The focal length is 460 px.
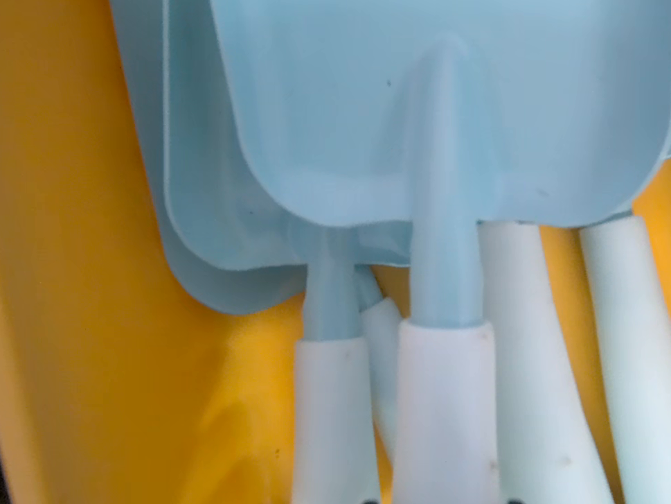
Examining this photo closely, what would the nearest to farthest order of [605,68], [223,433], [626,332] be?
1. [605,68]
2. [626,332]
3. [223,433]

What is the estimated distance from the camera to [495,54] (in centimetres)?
7.9

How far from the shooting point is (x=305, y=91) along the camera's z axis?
0.089m

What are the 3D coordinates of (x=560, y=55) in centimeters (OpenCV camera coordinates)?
(4.0, -3.3, 7.6)

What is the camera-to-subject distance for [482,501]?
7.0 cm

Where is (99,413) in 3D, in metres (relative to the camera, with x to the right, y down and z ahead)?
(-0.041, 0.027, 0.096)

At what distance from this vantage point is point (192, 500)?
0.383 ft

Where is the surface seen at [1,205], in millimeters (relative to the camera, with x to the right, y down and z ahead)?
(-49, -7, 84)

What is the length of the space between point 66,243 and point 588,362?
0.427 ft

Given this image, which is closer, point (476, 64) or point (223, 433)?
point (476, 64)

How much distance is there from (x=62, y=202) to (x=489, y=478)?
8.6cm

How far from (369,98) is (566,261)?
7.7cm

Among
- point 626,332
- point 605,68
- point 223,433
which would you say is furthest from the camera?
point 223,433

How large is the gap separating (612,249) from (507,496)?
63 millimetres

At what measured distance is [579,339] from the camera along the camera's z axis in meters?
0.127

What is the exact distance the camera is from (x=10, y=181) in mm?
86

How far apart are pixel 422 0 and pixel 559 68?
2.7cm

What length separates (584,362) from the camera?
0.128 meters

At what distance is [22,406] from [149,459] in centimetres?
3.2

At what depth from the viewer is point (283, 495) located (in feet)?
0.475

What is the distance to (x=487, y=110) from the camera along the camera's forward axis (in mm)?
81

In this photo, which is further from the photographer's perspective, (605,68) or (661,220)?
(661,220)

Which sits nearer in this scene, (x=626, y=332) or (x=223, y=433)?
(x=626, y=332)
